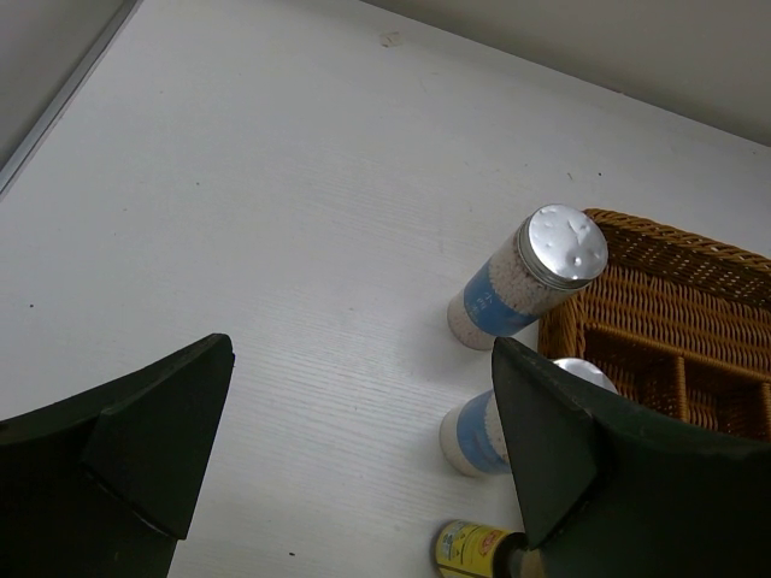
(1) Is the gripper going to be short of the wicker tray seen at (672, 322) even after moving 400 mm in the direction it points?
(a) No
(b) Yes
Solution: (a) No
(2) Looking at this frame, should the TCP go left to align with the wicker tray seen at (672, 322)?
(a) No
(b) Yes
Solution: (a) No
